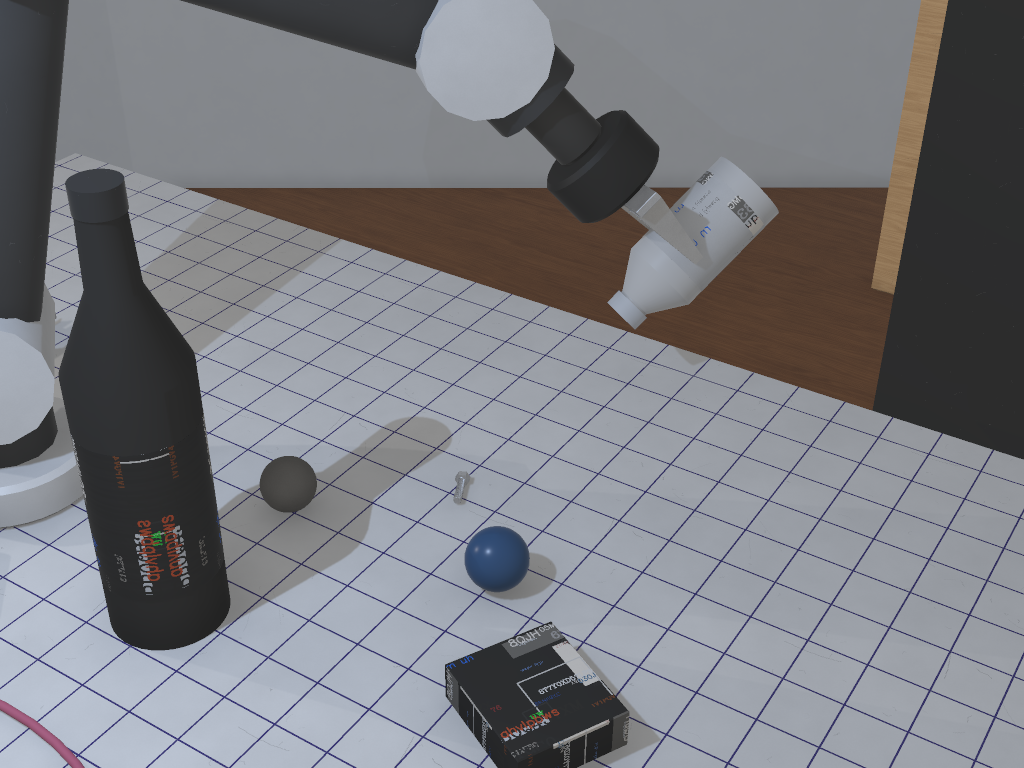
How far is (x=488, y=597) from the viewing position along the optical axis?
88.9cm

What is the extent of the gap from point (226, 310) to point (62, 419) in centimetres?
23.4

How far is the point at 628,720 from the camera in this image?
77.4 centimetres

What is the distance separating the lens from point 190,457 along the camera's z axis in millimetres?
789

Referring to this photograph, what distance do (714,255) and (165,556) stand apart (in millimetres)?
458

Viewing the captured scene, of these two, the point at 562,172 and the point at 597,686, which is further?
the point at 562,172

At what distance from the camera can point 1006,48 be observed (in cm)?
192.5

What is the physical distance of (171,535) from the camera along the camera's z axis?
0.802m

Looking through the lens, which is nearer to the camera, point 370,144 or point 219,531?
point 219,531

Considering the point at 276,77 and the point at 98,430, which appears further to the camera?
the point at 276,77

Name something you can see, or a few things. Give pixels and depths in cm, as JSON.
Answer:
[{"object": "bolt", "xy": [460, 486], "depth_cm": 97.5}, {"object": "box", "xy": [536, 702], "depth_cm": 77.5}]

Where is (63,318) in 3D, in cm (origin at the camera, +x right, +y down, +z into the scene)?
(-38.9, -5.7, 118.1)

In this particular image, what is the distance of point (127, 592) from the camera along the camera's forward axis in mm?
823

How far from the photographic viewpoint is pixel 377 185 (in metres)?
3.133

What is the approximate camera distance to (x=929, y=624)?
871 millimetres

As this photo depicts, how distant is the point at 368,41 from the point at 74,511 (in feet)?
1.267

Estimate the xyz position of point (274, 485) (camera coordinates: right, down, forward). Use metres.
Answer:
(-0.163, 0.070, 0.937)

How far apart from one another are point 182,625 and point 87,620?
0.073 meters
